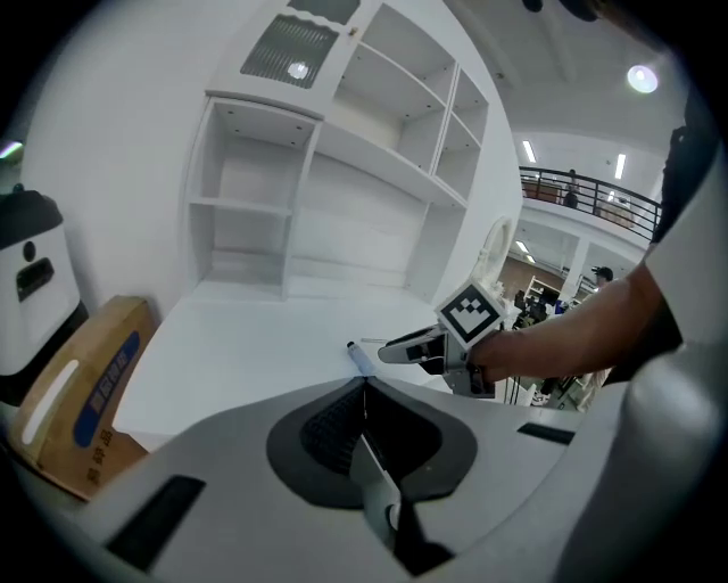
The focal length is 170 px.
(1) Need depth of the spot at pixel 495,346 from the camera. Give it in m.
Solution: 0.178 meters
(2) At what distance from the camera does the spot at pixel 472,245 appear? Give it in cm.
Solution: 126.6 centimeters
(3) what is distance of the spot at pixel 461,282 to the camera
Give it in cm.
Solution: 143.1 centimeters
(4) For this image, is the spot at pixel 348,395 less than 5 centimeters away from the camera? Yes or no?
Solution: no
